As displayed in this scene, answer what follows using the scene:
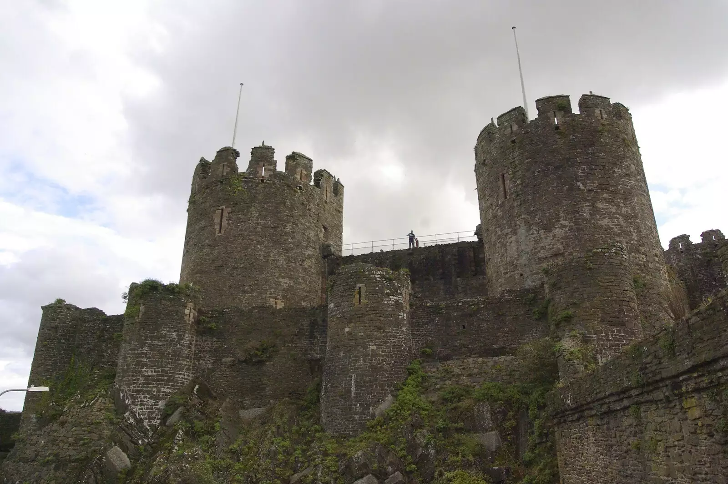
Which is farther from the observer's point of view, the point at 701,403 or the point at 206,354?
the point at 206,354

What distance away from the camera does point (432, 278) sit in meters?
24.7

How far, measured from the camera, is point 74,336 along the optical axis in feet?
72.1

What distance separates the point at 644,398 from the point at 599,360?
15.8 feet

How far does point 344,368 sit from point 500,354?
4440 mm

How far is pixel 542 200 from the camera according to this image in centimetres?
1998

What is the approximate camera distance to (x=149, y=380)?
1817 cm

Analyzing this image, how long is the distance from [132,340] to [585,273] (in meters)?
13.5

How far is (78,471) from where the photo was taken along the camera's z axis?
1664 cm

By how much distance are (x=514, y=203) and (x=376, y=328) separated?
7.31m

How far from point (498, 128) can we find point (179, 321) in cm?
1330

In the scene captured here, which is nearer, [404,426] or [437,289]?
[404,426]

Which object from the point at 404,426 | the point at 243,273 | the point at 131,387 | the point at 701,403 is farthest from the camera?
the point at 243,273

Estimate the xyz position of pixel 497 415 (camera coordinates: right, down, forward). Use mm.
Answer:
(3283, 4267, 14633)

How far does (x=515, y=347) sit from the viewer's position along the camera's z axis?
16.8 meters

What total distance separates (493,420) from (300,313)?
8.17 metres

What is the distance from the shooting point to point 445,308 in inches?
710

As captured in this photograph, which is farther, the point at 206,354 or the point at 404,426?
the point at 206,354

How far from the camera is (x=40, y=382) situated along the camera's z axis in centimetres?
2097

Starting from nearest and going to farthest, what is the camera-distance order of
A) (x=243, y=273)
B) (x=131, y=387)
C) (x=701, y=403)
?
(x=701, y=403) < (x=131, y=387) < (x=243, y=273)

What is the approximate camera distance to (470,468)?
1354 centimetres

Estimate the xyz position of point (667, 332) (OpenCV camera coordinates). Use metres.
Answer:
(4.50, 1.35, 8.84)

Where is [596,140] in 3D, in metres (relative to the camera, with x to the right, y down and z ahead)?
(8.00, -3.49, 20.45)
